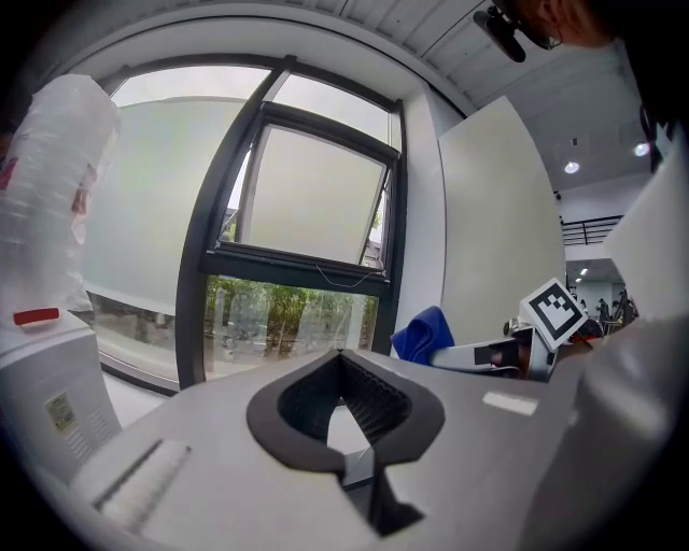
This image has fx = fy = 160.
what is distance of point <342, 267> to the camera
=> From where the picture was taken, point <342, 267> is about 732 millimetres away.
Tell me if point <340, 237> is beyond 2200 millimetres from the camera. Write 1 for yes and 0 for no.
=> 0
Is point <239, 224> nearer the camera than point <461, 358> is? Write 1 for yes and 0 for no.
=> 0
